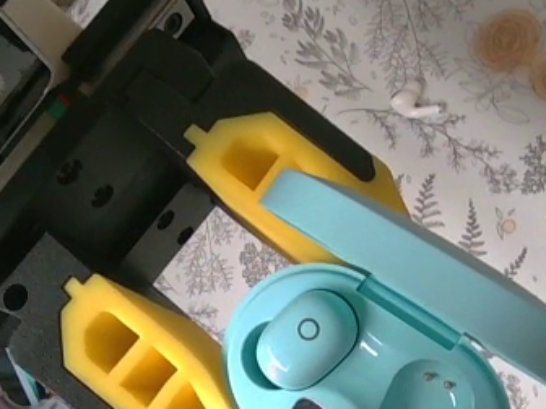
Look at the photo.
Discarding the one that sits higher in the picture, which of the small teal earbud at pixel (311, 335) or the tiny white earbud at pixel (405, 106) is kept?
the small teal earbud
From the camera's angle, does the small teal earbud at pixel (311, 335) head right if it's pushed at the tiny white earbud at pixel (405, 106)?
yes
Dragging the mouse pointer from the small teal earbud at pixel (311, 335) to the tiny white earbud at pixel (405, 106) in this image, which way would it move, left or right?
right
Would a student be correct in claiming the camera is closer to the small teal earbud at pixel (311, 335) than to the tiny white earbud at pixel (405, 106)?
yes
